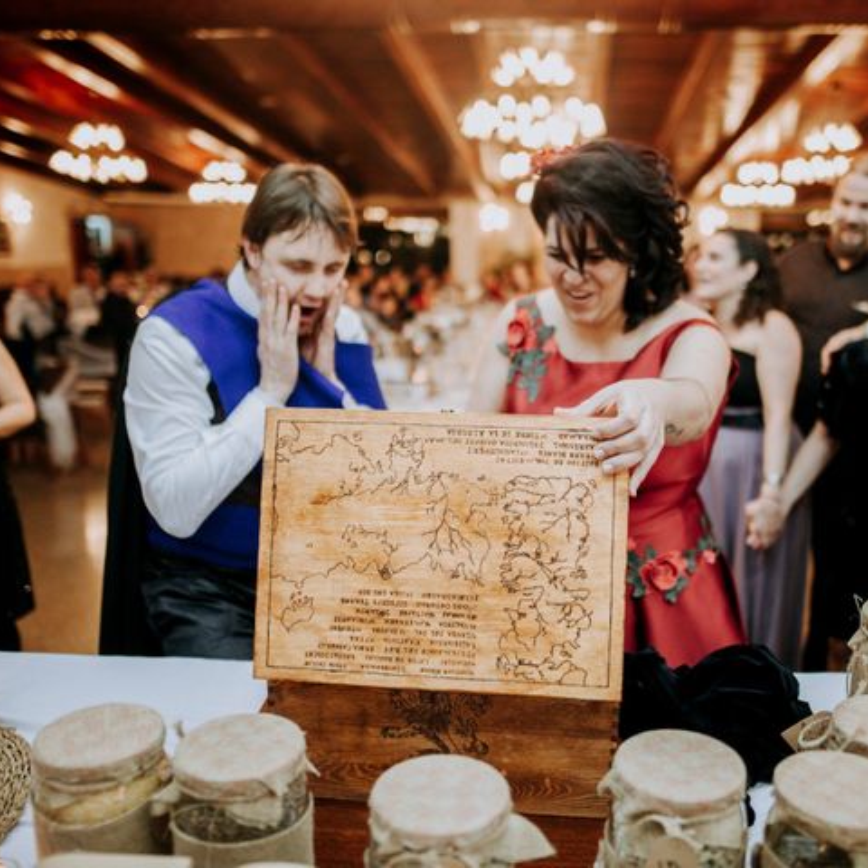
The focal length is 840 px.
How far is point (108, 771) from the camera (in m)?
0.736
